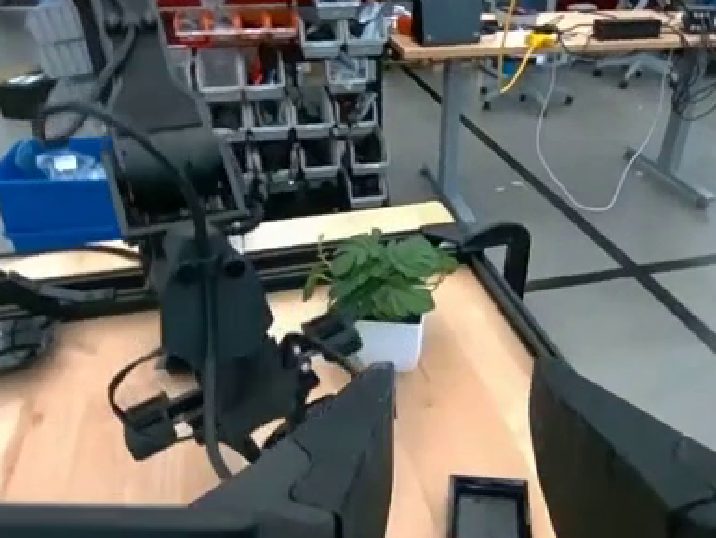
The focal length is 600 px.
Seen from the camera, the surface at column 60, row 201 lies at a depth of two hundred fourteen centimetres.
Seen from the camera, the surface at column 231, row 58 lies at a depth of two hundred seventeen centimetres.
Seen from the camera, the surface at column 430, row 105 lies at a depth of four hundred centimetres.
